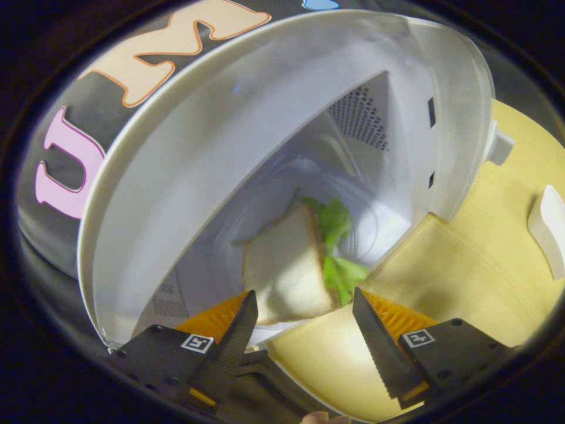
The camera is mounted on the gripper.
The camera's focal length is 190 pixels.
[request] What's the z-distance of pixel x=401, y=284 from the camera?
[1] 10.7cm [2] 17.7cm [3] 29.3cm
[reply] 2
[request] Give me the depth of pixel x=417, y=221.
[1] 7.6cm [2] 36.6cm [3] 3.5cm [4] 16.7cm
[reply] 4
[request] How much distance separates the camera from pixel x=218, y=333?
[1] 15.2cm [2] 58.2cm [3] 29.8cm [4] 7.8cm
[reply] 4
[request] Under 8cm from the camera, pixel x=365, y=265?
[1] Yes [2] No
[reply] 2
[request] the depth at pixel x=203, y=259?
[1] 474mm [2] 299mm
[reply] 2
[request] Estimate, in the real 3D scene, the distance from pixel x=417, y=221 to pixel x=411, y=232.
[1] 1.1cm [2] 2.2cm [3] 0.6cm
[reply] 2
